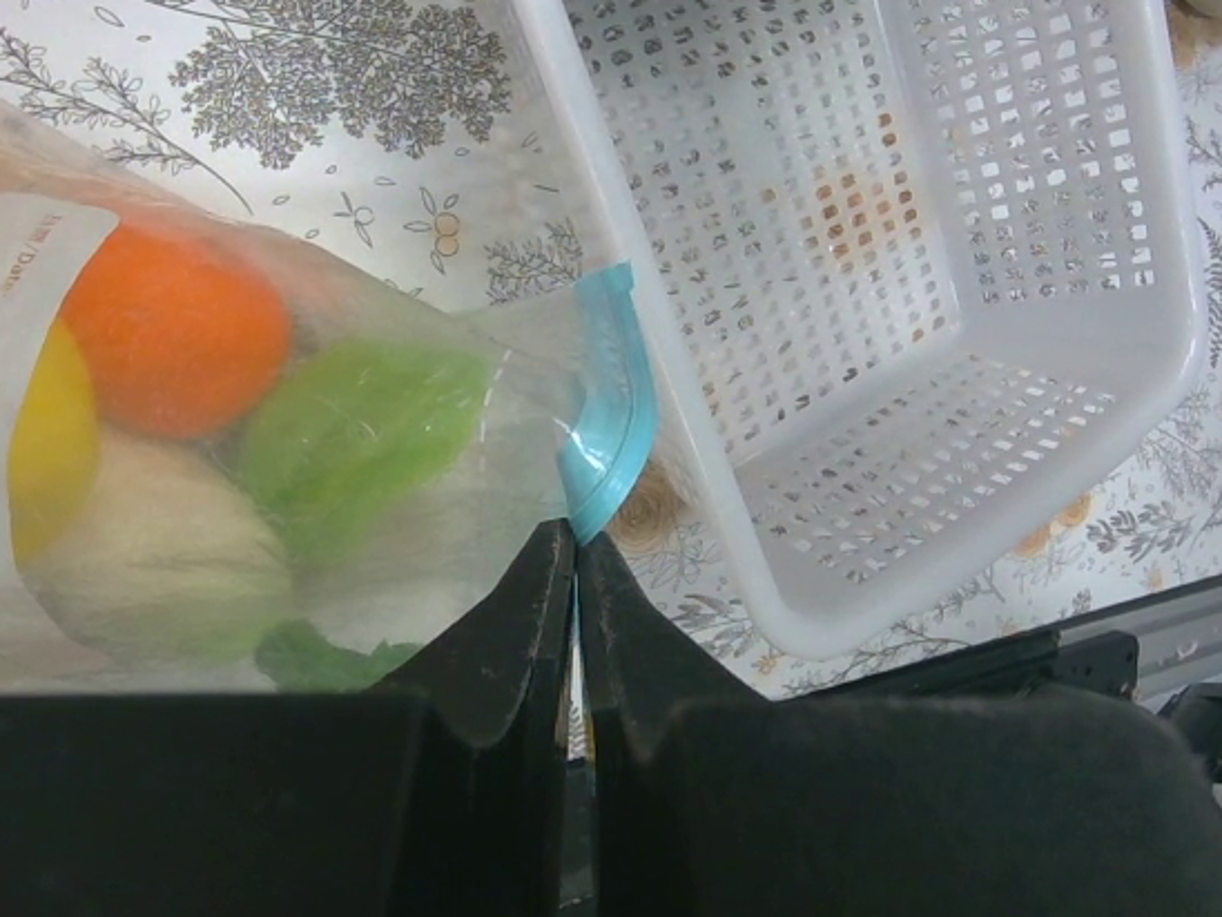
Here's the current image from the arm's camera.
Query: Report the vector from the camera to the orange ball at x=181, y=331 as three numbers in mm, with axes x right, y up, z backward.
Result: (-116, 32, -252)
